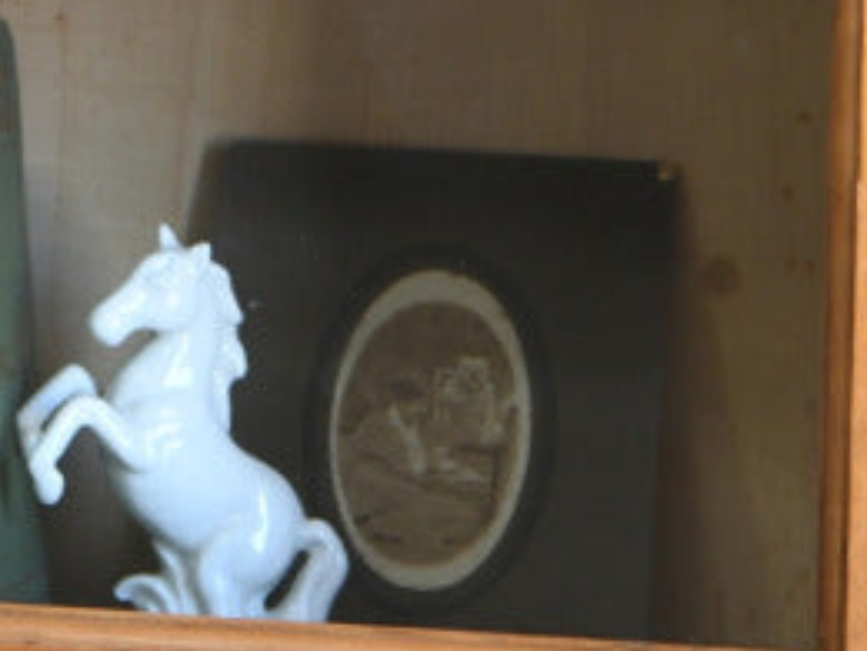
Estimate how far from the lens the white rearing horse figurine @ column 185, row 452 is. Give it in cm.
It's 142.8 cm away.
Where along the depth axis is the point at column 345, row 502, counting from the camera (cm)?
142.0 cm, roughly.
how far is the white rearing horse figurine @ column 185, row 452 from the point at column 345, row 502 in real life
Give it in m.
My estimate is 0.039 m.
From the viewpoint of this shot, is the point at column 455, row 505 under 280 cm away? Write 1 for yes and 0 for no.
1
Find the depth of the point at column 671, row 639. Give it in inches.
54.1 in, roughly.
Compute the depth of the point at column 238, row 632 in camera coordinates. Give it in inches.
54.8 in, roughly.
